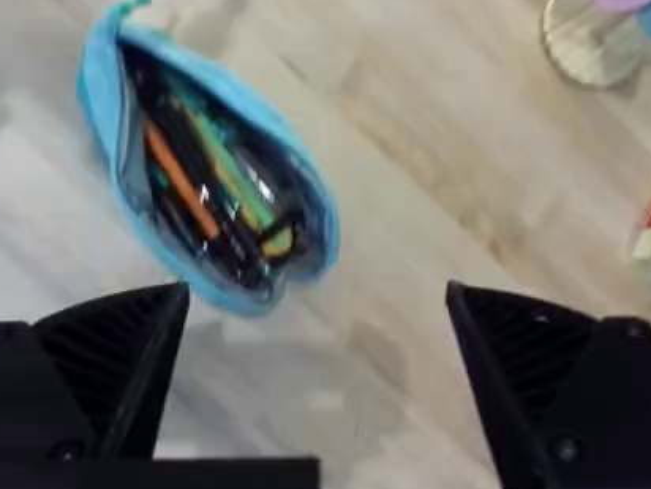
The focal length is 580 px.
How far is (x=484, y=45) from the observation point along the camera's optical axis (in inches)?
20.03

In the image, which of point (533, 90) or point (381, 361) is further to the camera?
point (533, 90)

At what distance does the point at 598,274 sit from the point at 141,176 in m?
0.391

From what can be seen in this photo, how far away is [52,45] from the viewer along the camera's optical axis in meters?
0.421

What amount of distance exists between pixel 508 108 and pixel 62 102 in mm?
363

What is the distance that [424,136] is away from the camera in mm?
486

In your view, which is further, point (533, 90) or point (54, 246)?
point (533, 90)

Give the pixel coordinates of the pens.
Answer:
(199,174)

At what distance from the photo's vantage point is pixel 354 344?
0.452 m

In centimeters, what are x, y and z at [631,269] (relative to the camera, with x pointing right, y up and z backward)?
(27.1, -2.3, -52.0)

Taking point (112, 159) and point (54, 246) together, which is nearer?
point (112, 159)

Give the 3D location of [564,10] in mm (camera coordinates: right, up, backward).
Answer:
(214, 210, -524)

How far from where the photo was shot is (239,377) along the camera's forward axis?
428mm

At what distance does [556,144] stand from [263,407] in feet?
1.109

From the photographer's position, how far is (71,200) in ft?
1.354

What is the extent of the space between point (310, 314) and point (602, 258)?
10.53 inches

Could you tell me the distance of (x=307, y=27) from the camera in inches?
18.53

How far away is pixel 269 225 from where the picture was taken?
40.6 centimetres
